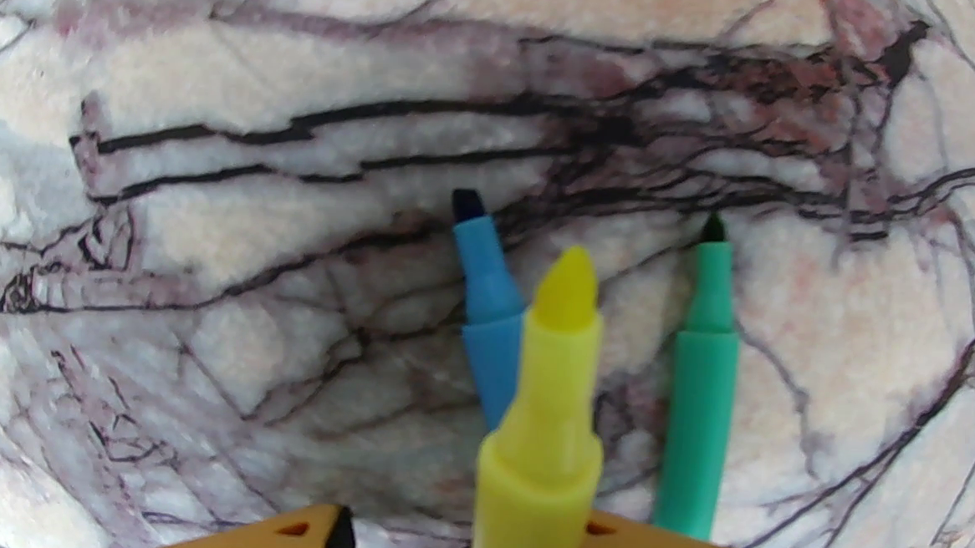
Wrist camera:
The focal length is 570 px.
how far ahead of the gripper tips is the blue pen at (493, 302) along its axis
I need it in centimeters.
2.7
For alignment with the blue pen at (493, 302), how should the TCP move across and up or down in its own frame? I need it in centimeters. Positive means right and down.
[0.6, -2.1]
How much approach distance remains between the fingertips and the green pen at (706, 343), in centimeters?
2.4
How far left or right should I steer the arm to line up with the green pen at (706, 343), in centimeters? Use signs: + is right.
5.1
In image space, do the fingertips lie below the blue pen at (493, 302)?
yes
